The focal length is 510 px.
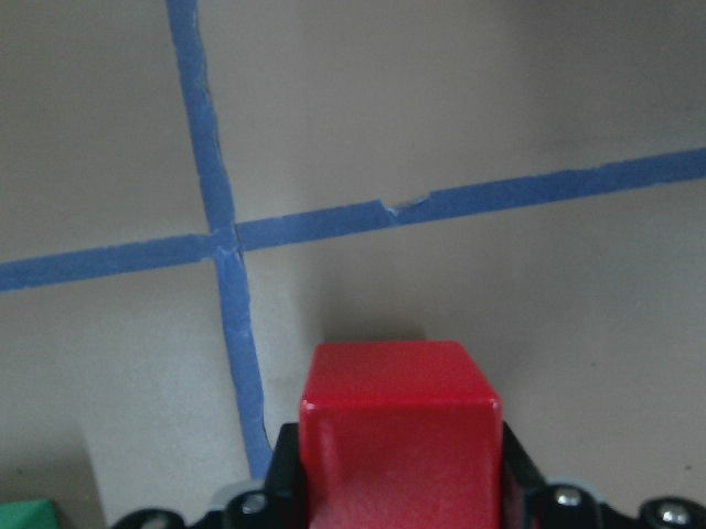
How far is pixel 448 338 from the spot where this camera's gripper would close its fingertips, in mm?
42

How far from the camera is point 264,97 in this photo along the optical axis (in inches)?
6.60

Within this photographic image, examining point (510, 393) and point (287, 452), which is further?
point (510, 393)

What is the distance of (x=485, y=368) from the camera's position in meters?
0.181

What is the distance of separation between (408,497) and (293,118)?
0.119m

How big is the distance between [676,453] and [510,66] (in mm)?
150

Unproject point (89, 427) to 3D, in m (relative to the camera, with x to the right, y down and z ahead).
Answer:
(-0.095, 0.058, 0.182)

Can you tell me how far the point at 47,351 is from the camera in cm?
17.9

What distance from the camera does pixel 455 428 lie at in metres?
0.126

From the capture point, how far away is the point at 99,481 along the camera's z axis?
0.185 m

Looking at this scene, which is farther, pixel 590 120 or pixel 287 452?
pixel 590 120

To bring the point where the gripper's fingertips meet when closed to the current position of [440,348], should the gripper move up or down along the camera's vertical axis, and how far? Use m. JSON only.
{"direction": "up", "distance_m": 0.031}

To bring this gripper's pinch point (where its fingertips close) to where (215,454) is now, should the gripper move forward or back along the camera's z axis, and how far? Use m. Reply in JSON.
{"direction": "forward", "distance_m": 0.024}

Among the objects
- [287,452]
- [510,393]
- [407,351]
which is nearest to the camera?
[287,452]

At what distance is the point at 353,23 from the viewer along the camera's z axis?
0.165m

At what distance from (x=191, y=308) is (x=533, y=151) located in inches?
5.01

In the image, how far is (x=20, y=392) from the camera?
0.181 m

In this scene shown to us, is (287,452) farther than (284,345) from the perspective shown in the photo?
No

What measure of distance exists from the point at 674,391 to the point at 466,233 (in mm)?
95

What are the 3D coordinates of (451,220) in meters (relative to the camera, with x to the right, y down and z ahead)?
(0.033, -0.015, 0.174)

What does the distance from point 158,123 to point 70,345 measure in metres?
0.083

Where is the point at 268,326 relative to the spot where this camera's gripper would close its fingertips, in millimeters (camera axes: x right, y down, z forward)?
(-42, -36, 18)

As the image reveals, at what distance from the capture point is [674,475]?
187 millimetres

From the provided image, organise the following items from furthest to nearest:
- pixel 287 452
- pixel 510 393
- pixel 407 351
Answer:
pixel 510 393
pixel 407 351
pixel 287 452

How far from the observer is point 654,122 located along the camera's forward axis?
170 mm

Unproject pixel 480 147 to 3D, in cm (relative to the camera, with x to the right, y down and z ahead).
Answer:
(4.1, -3.9, 17.0)

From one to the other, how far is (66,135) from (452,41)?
13.0cm
